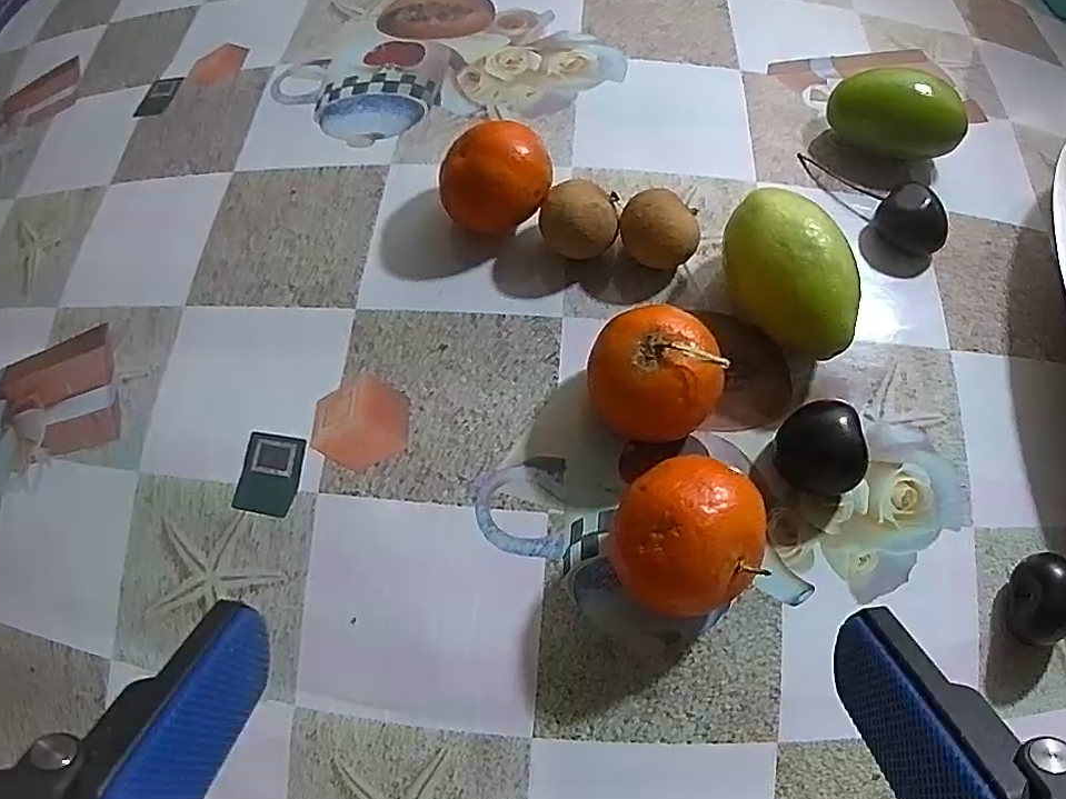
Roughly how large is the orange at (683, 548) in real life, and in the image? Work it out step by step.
True span: about 3.8 cm
Endpoints: (652, 610), (725, 465)
Span in pixels = sqrt((725 - 652)^2 + (610 - 465)^2) = 162 px
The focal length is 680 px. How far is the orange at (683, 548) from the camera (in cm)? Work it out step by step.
Distance from the camera = focal length * true span / span in pixels = 680 * 3.8 / 162 = 16.0 cm
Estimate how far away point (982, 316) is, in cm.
20.8
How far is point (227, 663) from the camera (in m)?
0.09
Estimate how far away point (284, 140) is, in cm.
24.2
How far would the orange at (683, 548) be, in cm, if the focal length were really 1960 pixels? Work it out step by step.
Distance from the camera = focal length * true span / span in pixels = 1960 * 3.8 / 162 = 46.0 cm
